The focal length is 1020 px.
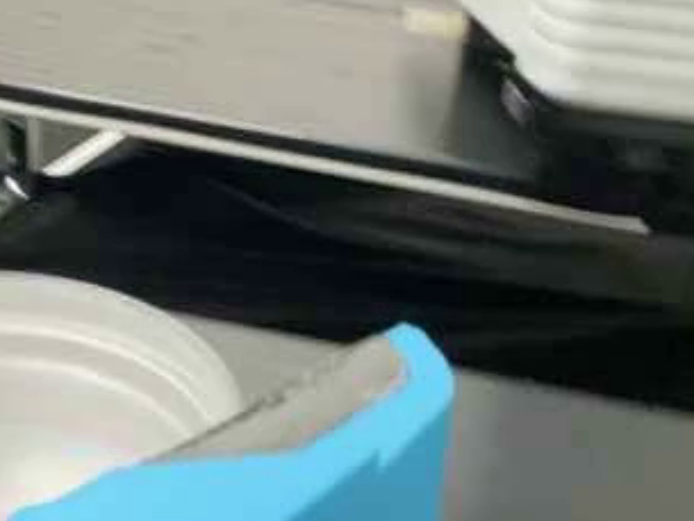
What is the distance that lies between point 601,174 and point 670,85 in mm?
81

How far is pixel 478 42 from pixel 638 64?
12.72 inches

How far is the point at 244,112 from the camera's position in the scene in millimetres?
411

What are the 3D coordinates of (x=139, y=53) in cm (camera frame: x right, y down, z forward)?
(-10.0, -10.1, 49.0)

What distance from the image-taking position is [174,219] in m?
0.708

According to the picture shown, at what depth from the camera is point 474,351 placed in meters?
0.591

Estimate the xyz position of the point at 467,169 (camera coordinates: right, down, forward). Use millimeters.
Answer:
(45, -34, 389)

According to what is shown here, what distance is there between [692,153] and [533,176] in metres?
0.059

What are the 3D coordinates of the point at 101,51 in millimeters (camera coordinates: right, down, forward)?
(-118, -101, 485)

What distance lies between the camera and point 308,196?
775mm

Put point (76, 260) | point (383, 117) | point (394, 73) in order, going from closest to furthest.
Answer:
point (383, 117) < point (394, 73) < point (76, 260)

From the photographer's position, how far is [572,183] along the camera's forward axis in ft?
1.259

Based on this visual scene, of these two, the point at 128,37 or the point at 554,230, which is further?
the point at 554,230

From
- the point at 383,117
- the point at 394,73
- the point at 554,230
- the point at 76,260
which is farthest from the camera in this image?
the point at 554,230

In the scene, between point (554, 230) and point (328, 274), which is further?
point (554, 230)

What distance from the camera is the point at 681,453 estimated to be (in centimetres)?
22.1

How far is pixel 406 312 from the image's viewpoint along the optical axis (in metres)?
0.626

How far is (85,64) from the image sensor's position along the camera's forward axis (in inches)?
18.01

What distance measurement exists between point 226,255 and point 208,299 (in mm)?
63

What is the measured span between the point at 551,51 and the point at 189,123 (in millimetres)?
151

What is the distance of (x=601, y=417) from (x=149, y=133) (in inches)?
9.28

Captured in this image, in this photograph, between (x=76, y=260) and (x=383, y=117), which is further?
(x=76, y=260)

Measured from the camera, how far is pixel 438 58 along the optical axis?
22.34 inches
